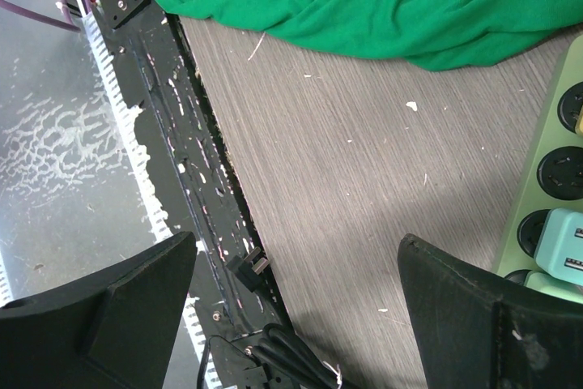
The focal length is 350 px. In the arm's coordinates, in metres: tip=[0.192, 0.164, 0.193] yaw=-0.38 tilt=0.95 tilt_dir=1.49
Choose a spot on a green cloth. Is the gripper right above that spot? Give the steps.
Green cloth: pixel (449, 34)
Going straight down, the gripper lands at: (374, 220)
Offset right in the picture ≈ 0.065 m
Offset up in the picture ≈ 0.143 m
Picture right, in the arm's axes = (cos(yaw), sin(yaw)) = (cos(-0.38), sin(-0.38)) = (0.929, -0.371)
Picture up, in the arm's axes = (-sin(yaw), cos(yaw)) = (0.371, 0.929)
Move = offset right * picture right + offset up * picture up = 0.065 * (0.929, -0.371) + 0.143 * (0.371, 0.929) = (0.113, 0.109) m
Goal = tip + move = (0.192, 0.164) + (0.113, 0.109) = (0.305, 0.273) m
Length of the move = sqrt(0.113^2 + 0.109^2) = 0.157 m
Lined up (within 0.02 m)? 0.157 >= 0.02, so no
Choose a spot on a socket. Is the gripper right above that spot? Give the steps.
Socket: pixel (571, 166)
Going straight down, the gripper lands at: (374, 220)
Offset right in the picture ≈ 0.140 m
Offset up in the picture ≈ 0.041 m
Picture right, in the arm's axes = (cos(yaw), sin(yaw)) = (cos(-0.38), sin(-0.38)) = (0.929, -0.371)
Picture up, in the arm's axes = (-sin(yaw), cos(yaw)) = (0.371, 0.929)
Move = offset right * picture right + offset up * picture up = 0.140 * (0.929, -0.371) + 0.041 * (0.371, 0.929) = (0.145, -0.014) m
Goal = tip + move = (0.192, 0.164) + (0.145, -0.014) = (0.337, 0.150) m
Length of the move = sqrt(0.145^2 + (-0.014)^2) = 0.146 m
Lined up (within 0.02 m)? 0.146 >= 0.02, so no
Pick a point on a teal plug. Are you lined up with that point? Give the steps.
Teal plug: pixel (573, 253)
Going straight down, the gripper lands at: (374, 220)
Offset right in the picture ≈ 0.128 m
Offset up in the picture ≈ -0.013 m
Picture right, in the arm's axes = (cos(yaw), sin(yaw)) = (cos(-0.38), sin(-0.38)) = (0.929, -0.371)
Picture up, in the arm's axes = (-sin(yaw), cos(yaw)) = (0.371, 0.929)
Move = offset right * picture right + offset up * picture up = 0.128 * (0.929, -0.371) + (-0.013) * (0.371, 0.929) = (0.114, -0.060) m
Goal = tip + move = (0.192, 0.164) + (0.114, -0.060) = (0.306, 0.104) m
Length of the move = sqrt(0.114^2 + (-0.060)^2) = 0.129 m
Lined up (within 0.02 m)? 0.129 >= 0.02, so no
